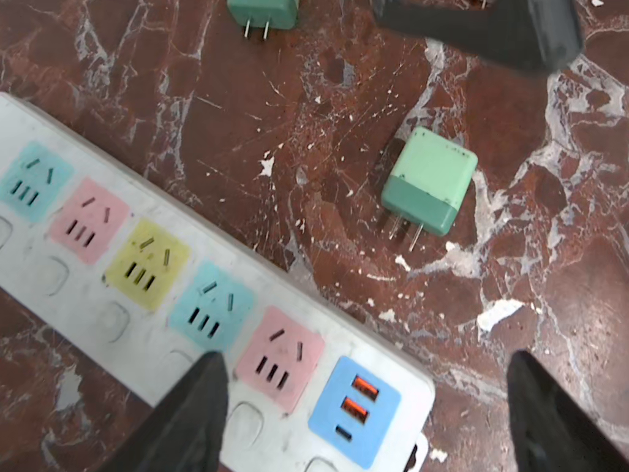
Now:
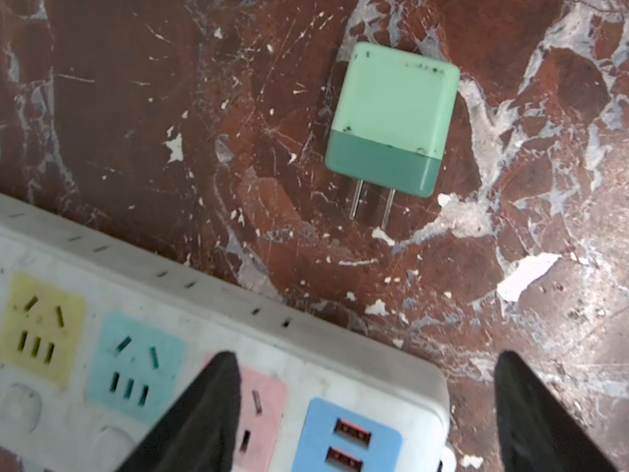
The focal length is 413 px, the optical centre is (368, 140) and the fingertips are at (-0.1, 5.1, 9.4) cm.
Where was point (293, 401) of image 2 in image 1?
[326, 355]
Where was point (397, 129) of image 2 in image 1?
[434, 184]
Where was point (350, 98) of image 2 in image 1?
[406, 157]
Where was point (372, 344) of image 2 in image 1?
[383, 339]
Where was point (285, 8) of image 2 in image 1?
[366, 96]
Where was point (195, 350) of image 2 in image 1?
[263, 302]
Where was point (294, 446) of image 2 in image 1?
[319, 391]
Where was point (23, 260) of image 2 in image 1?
[151, 210]
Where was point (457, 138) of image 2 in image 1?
[466, 206]
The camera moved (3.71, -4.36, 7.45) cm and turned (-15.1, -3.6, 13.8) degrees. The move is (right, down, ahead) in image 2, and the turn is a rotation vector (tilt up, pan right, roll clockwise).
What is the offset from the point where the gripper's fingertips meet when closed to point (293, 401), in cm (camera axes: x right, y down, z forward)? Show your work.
Match in image 1: (326, 355)
Lens distortion: small
Corrected for the turn = (326, 355) rotated by (15.1, 3.6, -13.8) degrees = (390, 232)
Parallax in y = 232 - 401 = -169 px
Pixels from centre = 232 - 140 = 92 px
Depth = (focal length * move down - pixels from centre * move ahead) / parallax = (413 * (-4.36) - 92 * 7.45) / (-169) = (-1800.68 - 685.4) / (-169) = -2486.08 / (-169) = 14.7 cm
Right of the camera ~ -2.7 cm
Down from the camera ~ 8.7 cm
Offset = (right, down, depth) - fingertips = (-2.7, 8.7, 14.7) - (-0.1, 5.1, 9.4) = (-2.6, 3.6, 5.3) cm
Between the fingers? no
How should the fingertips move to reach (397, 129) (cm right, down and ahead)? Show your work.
Match in image 1: (434, 184)
Lens distortion: small, but non-square pixels can throw off triangulation
Depth by eye ~ 14.6 cm
Right of the camera = (x - centre x) * depth / focal length = (397 - 368) * 14.6 / 413 = 1.0 cm
Down from the camera = (y - centre y) * depth / focal length = (129 - 140) * 14.6 / 413 = -0.4 cm
Offset = (right, down, depth) - fingertips = (1.0, -0.4, 14.6) - (-0.1, 5.1, 9.4) = (1.1, -5.5, 5.2) cm
Between the fingers? no
